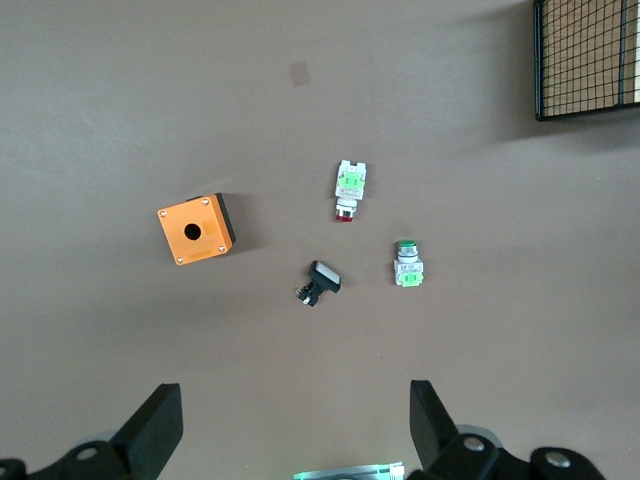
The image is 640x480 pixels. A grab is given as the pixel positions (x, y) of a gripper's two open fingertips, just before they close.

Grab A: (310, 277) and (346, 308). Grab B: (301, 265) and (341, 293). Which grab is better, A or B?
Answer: B

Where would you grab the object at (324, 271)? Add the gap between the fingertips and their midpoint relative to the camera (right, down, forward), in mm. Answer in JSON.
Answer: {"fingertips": [[316, 286], [333, 263]], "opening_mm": 44, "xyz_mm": [3, 46, 575]}

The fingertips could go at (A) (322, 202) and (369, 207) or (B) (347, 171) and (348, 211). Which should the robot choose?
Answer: A

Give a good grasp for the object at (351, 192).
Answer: [[328, 189], [368, 193]]

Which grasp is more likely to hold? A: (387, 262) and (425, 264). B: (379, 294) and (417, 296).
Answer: A

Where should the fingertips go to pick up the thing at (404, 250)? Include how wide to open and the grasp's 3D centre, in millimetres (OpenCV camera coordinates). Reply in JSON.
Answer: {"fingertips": [[387, 262], [425, 260]], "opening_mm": 57, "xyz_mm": [123, 25, 575]}

